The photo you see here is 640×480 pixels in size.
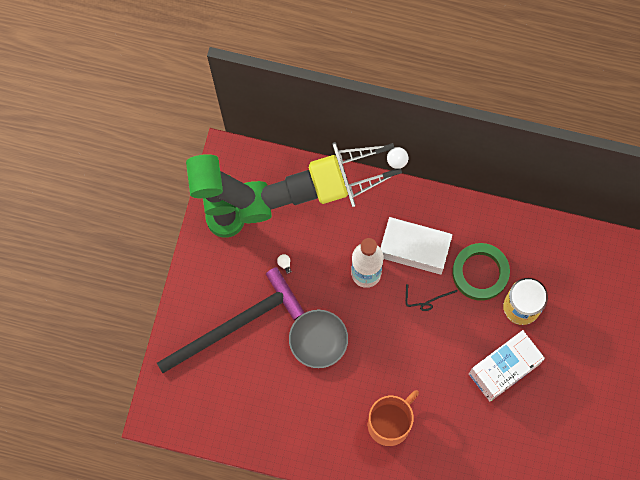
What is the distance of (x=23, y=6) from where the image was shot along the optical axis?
365.8cm

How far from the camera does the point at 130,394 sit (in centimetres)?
340.6

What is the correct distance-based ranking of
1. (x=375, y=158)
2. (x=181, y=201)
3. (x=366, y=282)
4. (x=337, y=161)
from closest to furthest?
(x=337, y=161), (x=366, y=282), (x=375, y=158), (x=181, y=201)

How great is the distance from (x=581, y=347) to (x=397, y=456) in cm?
42.5

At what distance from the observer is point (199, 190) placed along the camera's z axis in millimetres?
2485

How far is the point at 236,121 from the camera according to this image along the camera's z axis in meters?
3.063

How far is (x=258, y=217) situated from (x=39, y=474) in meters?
1.135

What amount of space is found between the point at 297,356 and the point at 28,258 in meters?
1.047

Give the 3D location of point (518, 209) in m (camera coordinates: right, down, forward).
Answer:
(0.404, -0.062, 2.818)

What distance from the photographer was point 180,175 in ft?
11.613

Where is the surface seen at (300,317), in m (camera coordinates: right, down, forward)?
(-0.039, 0.153, 2.742)

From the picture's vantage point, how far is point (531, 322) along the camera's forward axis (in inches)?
108.33

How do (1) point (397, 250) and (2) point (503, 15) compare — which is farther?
(2) point (503, 15)

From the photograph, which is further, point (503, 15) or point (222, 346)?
point (503, 15)

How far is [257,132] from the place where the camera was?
3102mm

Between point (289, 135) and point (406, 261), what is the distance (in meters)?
0.473

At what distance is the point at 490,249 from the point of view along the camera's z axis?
2774mm
